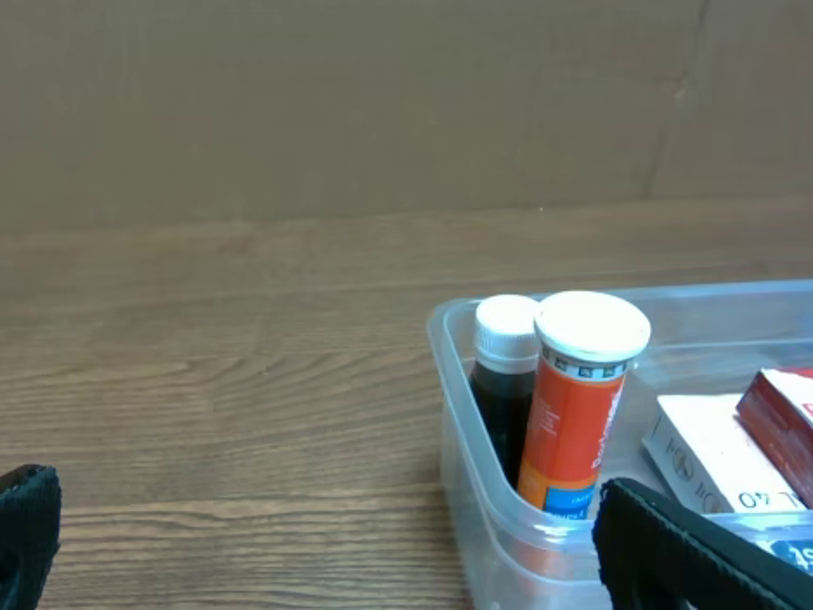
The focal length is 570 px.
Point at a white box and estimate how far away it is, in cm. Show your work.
Pixel: (715, 454)
Edges: (669, 486), (753, 440)
Apparent size = sqrt((753 - 669)^2 + (486 - 440)^2) = 96 px
True size ≈ 4.3 cm
Distance = focal length * true size / apparent size = 570 * 4.3 / 96 = 25.5 cm
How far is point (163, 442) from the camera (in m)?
0.33
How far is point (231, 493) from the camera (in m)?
0.30
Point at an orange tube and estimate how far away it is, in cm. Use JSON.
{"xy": [578, 401], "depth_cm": 18.1}
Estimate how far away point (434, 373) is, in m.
0.38
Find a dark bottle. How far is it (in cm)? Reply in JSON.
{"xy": [500, 378], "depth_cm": 22.7}
